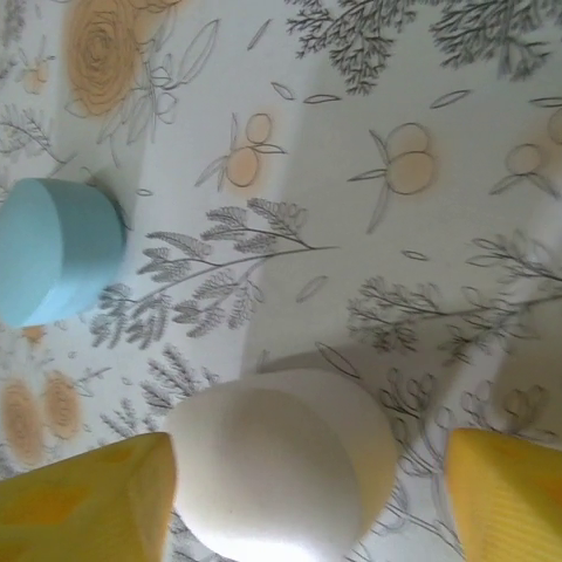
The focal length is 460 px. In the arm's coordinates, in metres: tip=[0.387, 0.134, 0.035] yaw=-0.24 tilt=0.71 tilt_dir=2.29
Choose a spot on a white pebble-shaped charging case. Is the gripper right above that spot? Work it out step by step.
White pebble-shaped charging case: at (281, 470)
Where the gripper would land: (312, 454)
Error right in the picture ~ -0.003 m
Error up in the picture ~ -0.001 m
Picture right, in the arm's axes = (cos(yaw), sin(yaw)) = (cos(-0.24), sin(-0.24)) = (0.971, -0.238)
Picture up, in the arm's axes = (-sin(yaw), cos(yaw)) = (0.238, 0.971)
Move = error right * picture right + error up * picture up = -0.003 * (0.971, -0.238) + (-0.001) * (0.238, 0.971) = (-0.003, 0.000) m
Goal = tip + move = (0.387, 0.134) + (-0.003, 0.000) = (0.384, 0.134) m
Distance to move = sqrt((-0.003)**2 + 0.000**2) = 0.003 m
Lined up (within 0.02 m)? 0.003 < 0.02, so yes
